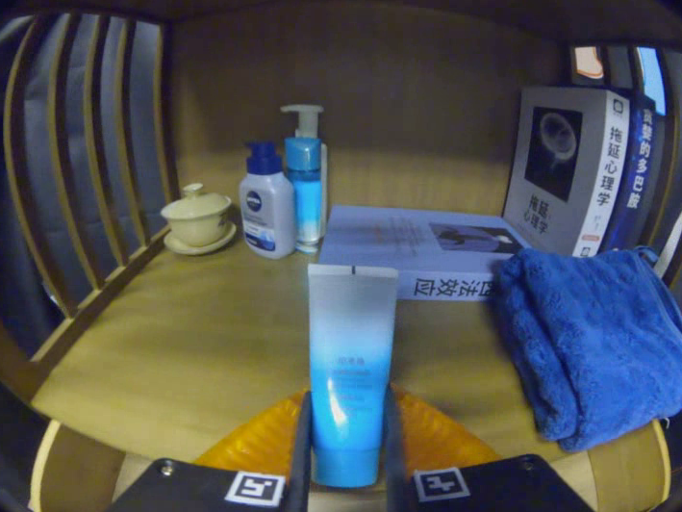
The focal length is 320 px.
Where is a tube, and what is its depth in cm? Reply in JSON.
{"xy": [351, 368], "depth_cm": 12.4}
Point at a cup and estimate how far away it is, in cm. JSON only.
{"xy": [197, 216], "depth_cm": 29.5}
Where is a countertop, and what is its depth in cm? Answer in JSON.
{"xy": [188, 348], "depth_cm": 21.2}
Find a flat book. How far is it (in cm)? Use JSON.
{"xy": [414, 247], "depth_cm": 29.8}
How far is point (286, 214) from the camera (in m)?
0.305
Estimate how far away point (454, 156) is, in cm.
35.2
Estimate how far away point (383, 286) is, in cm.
12.5
